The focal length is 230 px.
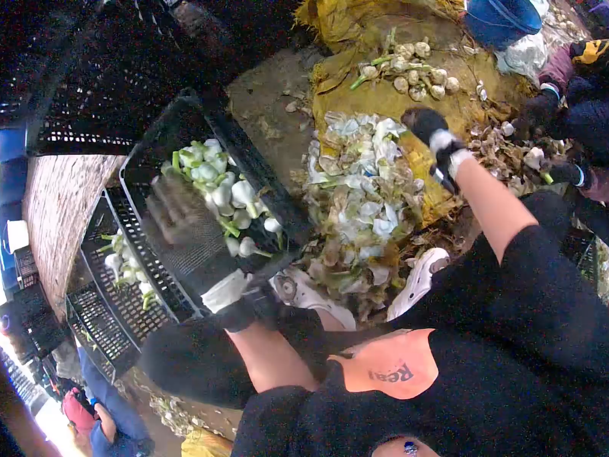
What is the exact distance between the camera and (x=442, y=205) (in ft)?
1.903

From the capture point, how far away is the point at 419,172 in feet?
1.875

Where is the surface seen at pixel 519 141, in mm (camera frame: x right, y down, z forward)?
(693, -286, 481)

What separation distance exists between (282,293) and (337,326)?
164 mm

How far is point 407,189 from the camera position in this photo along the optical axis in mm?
581

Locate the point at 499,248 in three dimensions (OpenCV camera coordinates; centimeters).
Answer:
(26.2, 2.9, 23.6)

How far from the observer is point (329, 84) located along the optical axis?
1.873ft

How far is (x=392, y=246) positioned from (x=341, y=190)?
0.202m

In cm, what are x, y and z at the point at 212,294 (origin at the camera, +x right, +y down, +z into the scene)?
(-11.3, 8.0, 26.1)

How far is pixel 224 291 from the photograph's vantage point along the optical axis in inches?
10.34

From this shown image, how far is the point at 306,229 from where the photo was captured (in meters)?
0.600

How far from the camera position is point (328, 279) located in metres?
0.599

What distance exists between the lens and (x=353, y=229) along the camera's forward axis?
0.553 meters

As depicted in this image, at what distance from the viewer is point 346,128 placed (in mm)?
562
